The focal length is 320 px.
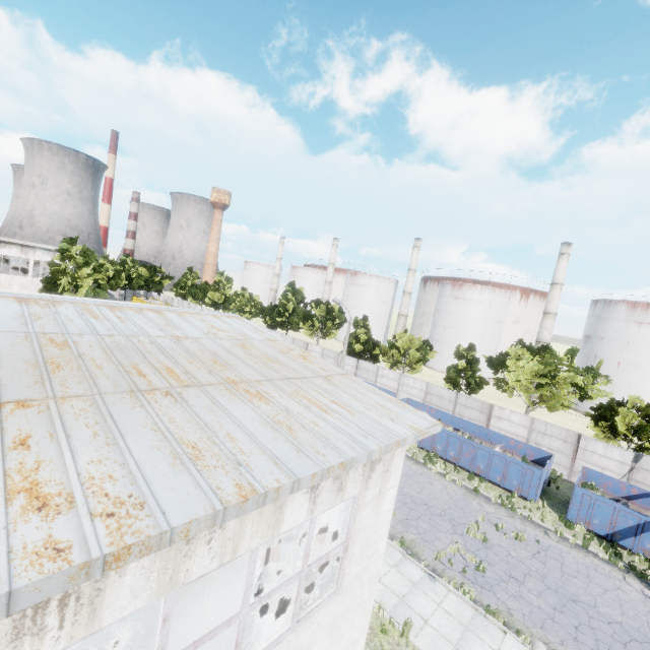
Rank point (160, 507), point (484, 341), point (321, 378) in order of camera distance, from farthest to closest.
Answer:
point (484, 341), point (321, 378), point (160, 507)

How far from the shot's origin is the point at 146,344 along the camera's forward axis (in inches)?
275

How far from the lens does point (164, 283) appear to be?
79.8 metres

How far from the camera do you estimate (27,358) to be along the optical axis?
5.10 metres

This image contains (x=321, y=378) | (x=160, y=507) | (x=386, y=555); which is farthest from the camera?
(x=386, y=555)

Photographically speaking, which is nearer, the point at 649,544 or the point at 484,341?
the point at 649,544

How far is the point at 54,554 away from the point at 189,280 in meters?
80.5

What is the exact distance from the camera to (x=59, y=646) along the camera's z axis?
275 centimetres

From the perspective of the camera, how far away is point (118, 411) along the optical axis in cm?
432

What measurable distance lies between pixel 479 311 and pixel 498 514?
4625 cm

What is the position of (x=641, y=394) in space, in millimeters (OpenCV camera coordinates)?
(42101, 9258, 43250)

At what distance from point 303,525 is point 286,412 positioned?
188 inches

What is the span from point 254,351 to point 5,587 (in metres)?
6.48

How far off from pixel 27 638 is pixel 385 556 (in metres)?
14.3

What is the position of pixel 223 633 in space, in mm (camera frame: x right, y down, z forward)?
(-2449, 7469, 7875)

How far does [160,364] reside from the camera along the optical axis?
6.20 meters

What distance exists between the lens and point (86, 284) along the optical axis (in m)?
36.2

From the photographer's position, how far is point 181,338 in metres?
8.00

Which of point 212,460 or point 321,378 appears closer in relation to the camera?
point 212,460

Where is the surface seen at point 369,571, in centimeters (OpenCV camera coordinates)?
(91, 510, 673)

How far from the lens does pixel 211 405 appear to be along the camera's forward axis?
5.13 m

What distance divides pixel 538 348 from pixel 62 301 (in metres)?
36.1

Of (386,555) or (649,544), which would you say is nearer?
(386,555)
